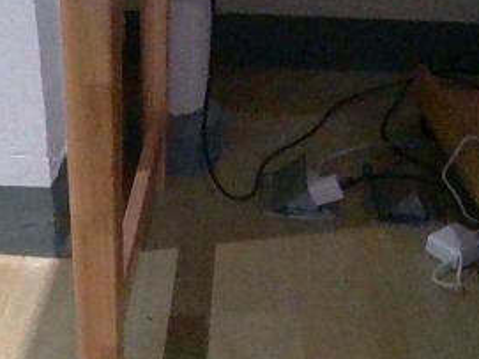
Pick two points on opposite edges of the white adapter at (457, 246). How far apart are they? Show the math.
Actual span ≈ 6.5 cm
Edge pixels: (432, 234), (477, 257)
Span in pixels = √((477 − 432)² + (257 − 234)²) = 51 px
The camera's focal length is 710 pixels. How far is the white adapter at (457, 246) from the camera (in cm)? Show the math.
Distance = focal length × actual span / span in pixels = 710 × 6.5 / 51 = 90.5 cm
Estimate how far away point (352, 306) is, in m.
0.86
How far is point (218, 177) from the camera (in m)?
1.11
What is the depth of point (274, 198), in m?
1.06
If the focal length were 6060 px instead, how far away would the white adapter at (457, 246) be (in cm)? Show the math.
Distance = focal length × actual span / span in pixels = 6060 × 6.5 / 51 = 772.4 cm
